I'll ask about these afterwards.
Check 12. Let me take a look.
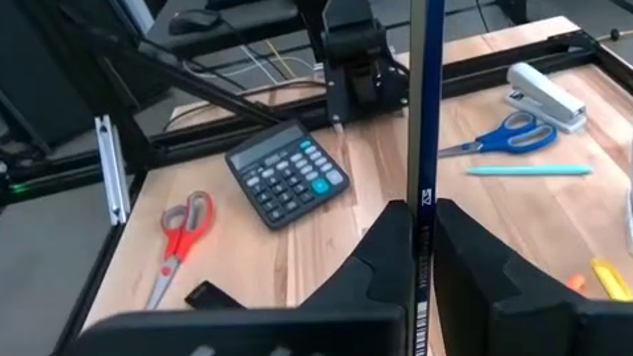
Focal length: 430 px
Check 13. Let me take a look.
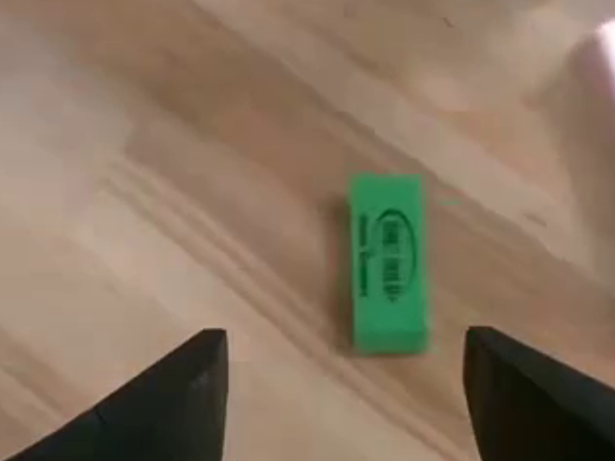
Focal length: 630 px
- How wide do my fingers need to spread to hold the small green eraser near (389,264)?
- 20 mm
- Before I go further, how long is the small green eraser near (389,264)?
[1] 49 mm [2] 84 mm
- 1
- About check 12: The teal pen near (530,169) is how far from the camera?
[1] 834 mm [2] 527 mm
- 2
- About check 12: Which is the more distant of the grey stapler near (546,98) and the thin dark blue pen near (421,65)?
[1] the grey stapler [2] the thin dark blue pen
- 1
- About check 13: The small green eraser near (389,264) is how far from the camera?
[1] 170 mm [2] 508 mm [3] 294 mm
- 1
